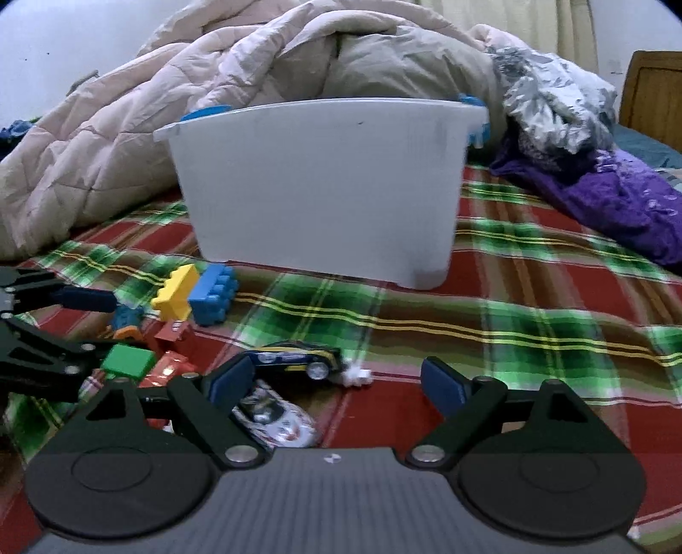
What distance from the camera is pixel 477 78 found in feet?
1.465

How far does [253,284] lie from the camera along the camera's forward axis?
26.0 centimetres

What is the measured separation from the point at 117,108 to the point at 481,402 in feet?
2.370

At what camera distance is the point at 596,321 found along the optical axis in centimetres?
17.9

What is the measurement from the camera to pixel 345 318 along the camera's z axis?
0.217 m

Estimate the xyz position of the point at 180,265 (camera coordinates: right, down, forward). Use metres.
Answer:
(-0.164, -0.021, 0.304)

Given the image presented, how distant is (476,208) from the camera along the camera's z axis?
1.230ft

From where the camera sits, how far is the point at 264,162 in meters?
0.216

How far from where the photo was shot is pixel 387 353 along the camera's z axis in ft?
0.608

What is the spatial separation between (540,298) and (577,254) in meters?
0.112

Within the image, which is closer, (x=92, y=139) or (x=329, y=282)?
(x=329, y=282)

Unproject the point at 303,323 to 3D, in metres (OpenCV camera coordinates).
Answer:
(-0.023, 0.026, 0.215)

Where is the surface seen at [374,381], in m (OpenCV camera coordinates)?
(0.021, 0.053, 0.168)

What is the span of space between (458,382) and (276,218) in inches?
7.60

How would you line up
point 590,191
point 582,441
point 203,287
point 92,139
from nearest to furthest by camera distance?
point 582,441
point 203,287
point 590,191
point 92,139

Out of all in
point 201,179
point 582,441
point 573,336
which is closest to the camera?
point 582,441

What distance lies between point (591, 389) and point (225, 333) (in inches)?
9.53

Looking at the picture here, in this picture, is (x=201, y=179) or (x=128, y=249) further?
(x=128, y=249)

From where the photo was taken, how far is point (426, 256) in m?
0.226

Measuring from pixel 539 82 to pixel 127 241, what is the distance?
0.727 meters

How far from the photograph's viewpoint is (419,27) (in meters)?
0.512

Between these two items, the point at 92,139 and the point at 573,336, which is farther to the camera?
the point at 92,139

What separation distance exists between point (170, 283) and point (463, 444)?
0.771ft
